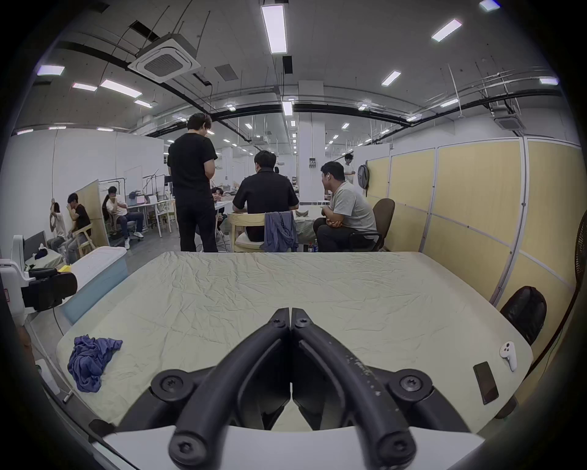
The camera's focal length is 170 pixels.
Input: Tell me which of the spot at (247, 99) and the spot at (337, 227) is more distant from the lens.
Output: The spot at (247, 99)
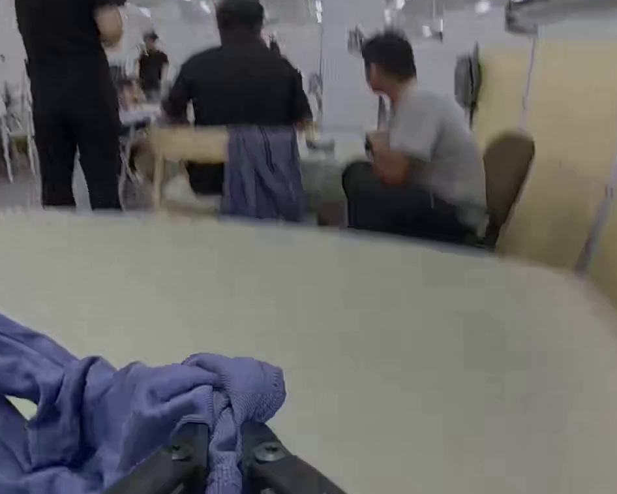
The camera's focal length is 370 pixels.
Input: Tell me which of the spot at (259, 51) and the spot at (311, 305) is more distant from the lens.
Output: The spot at (259, 51)
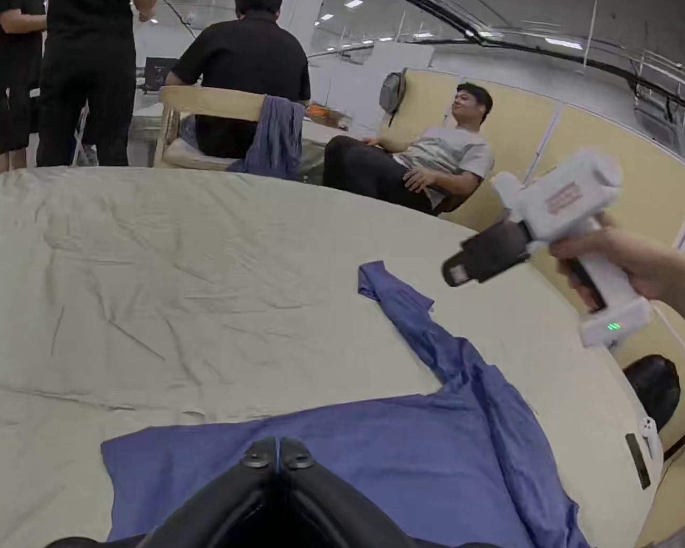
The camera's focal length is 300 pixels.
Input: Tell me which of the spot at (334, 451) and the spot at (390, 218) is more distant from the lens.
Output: The spot at (390, 218)
